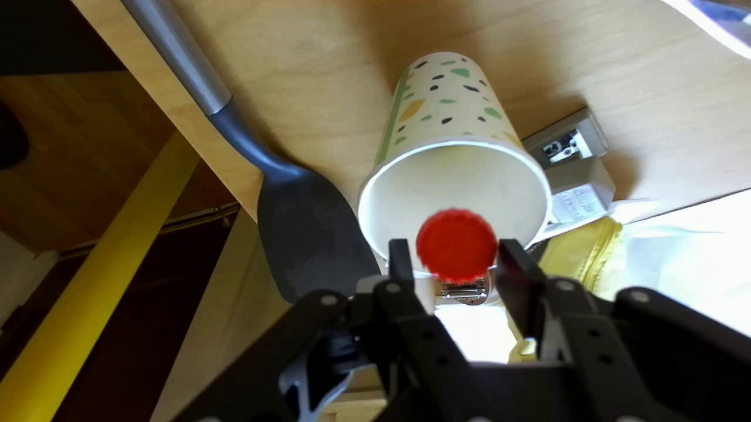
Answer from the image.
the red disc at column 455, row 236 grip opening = 3.1 centimeters.
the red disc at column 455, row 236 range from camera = 16.6 centimeters.
